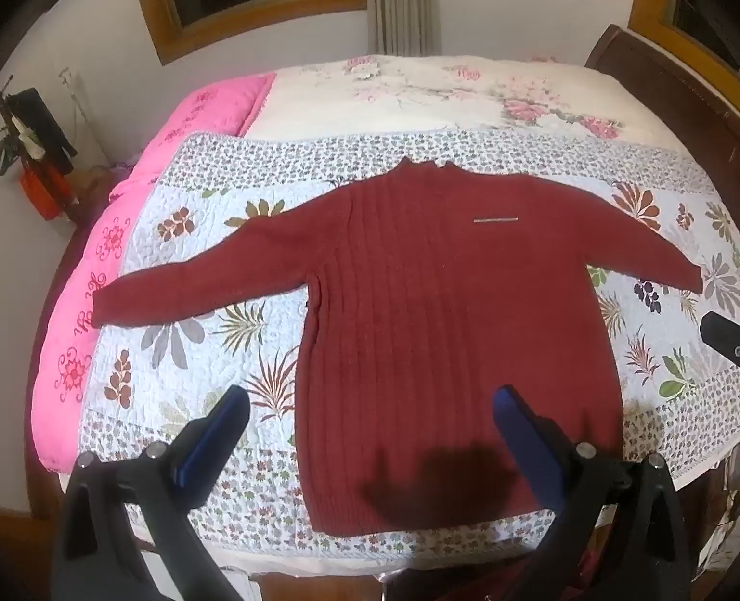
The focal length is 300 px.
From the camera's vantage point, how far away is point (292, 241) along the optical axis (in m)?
0.469

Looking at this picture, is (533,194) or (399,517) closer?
(399,517)

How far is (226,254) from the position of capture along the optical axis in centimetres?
46.5

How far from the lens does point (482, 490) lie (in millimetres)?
291

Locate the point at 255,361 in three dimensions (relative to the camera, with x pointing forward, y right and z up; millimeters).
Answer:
(389, -161, -86)

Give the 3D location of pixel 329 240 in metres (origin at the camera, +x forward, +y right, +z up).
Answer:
(0.468, -0.065, 0.097)

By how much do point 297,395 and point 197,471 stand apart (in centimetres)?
30.9

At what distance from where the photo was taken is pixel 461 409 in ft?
1.116

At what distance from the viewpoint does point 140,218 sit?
455 mm

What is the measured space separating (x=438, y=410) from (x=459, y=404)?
1.11 inches

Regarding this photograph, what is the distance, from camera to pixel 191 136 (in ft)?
1.781

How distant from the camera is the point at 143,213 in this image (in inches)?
18.11

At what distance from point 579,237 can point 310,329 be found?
474 mm

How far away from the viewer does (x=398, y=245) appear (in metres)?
0.456

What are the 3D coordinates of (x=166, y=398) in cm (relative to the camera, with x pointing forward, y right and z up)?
(35.0, -30.6, -14.5)

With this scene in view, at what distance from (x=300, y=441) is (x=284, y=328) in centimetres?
16.1

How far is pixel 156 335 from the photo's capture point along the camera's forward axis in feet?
1.295

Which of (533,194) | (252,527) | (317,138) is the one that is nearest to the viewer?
(252,527)

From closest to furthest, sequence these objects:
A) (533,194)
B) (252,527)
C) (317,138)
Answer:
(252,527)
(533,194)
(317,138)

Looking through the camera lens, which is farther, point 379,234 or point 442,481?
point 379,234

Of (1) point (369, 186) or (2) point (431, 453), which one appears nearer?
(2) point (431, 453)

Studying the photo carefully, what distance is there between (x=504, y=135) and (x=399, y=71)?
0.508 metres

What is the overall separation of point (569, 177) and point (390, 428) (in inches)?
22.30
